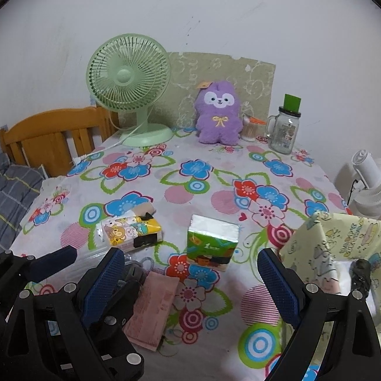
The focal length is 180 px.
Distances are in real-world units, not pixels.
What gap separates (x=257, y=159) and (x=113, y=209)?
0.38m

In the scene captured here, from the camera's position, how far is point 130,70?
1.105 ft

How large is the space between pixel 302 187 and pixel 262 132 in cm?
26.1

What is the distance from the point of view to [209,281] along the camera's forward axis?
204 millimetres

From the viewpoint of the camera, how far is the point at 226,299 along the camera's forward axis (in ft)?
0.60

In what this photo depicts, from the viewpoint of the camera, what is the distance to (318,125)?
0.56m

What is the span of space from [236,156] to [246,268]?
1.057ft

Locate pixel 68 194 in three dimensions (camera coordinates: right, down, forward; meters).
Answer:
(-0.265, 0.004, 0.327)

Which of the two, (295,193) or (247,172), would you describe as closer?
(295,193)

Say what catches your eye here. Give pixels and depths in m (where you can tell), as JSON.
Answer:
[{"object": "white fan", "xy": [376, 182]}, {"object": "yellow-green party bag", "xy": [368, 249]}, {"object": "purple plush", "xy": [218, 114], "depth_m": 0.491}, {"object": "green tissue pack", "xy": [212, 243], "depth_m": 0.178}]

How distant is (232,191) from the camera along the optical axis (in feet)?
1.15

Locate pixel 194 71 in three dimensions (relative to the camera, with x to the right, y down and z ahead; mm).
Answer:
(13, -409, 523)

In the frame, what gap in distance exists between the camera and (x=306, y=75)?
45.6cm

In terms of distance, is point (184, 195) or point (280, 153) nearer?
point (184, 195)

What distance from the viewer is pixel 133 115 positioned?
2.093 feet

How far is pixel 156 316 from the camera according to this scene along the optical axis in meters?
0.16

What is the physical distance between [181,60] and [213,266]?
61.5cm
